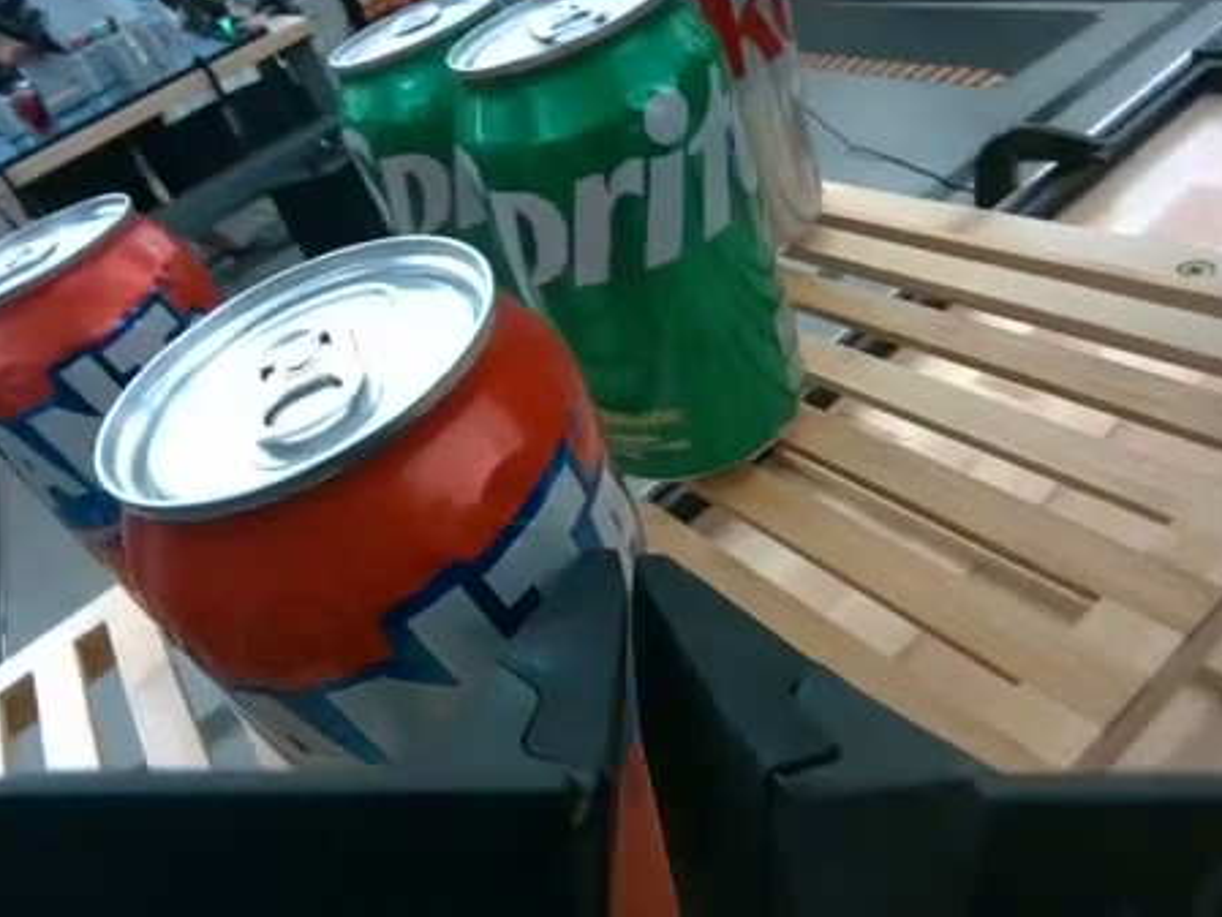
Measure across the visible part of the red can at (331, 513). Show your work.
True span ≈ 6.2 cm
Opposite edges: (184, 647), (546, 321)
Span in the image = √((546 − 184)² + (647 − 321)²) = 487 px
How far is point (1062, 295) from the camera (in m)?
0.254
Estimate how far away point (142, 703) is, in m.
0.255
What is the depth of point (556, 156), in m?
0.184
